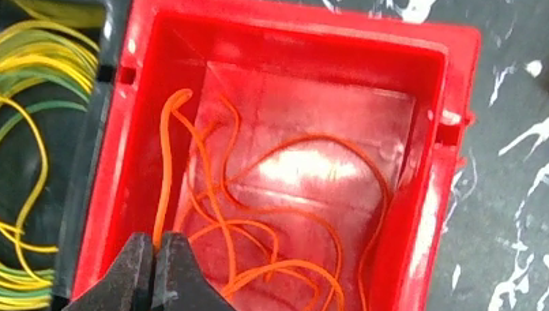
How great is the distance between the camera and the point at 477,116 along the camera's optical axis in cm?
27.3

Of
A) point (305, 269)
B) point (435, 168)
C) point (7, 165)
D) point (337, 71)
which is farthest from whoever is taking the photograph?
point (7, 165)

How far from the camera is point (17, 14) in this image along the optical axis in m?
0.280

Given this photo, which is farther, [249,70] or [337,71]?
[249,70]

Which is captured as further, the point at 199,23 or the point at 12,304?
the point at 12,304

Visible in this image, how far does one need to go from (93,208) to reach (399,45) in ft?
0.395

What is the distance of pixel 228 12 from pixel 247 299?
13.6 cm

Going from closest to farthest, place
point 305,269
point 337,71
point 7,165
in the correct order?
point 337,71, point 305,269, point 7,165

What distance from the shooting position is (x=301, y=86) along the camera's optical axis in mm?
279

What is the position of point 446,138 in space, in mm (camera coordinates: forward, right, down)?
(199, 54, -5)

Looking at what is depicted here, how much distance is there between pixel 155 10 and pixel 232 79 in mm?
76

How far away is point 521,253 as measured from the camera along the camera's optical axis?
0.876ft

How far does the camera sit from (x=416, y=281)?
19.7cm

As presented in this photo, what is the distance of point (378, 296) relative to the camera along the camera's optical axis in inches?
9.22

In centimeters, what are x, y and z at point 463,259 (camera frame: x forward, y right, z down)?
(27.0, 8.1, 4.6)

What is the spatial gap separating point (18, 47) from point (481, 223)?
0.228 m

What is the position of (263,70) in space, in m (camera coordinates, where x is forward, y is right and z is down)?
(0.280, -0.006, -0.040)

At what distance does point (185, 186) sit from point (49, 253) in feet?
0.268

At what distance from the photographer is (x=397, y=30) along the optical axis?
0.202 metres

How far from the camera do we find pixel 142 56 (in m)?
0.212

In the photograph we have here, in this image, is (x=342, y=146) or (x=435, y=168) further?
(x=342, y=146)

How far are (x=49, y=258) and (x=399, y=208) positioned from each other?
17.4 centimetres

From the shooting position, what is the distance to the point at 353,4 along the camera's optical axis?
0.933ft
